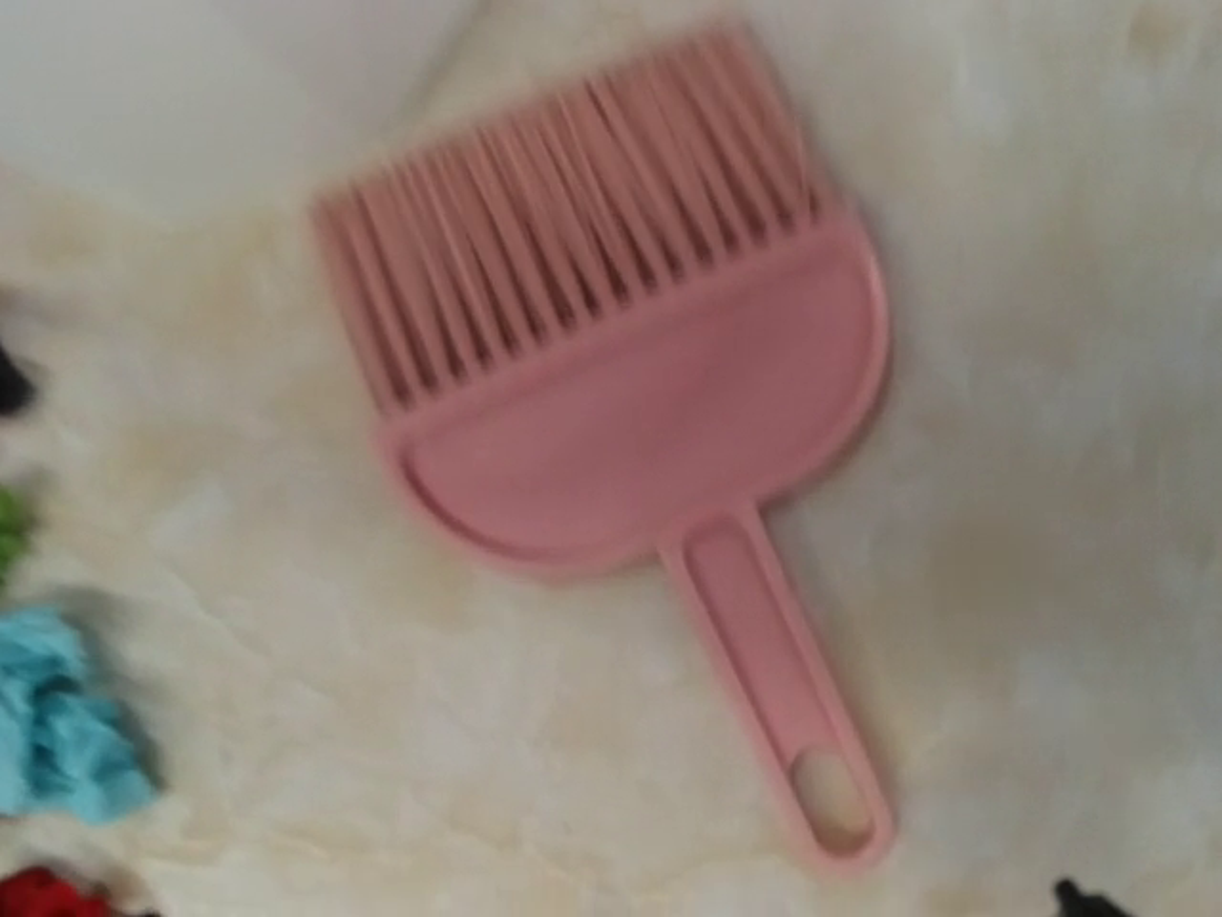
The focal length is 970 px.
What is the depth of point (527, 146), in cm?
23.3
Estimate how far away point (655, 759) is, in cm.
20.3
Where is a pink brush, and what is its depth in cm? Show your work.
Location: (608, 295)
Endpoints: (523, 109), (851, 866)
Span in pixels = √((851 − 523)² + (866 − 109)²) = 825 px
Real span ≈ 19.2 cm
Distance from the camera = focal length × real span / span in pixels = 970 × 19.2 / 825 = 22.6 cm
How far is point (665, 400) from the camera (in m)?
0.217
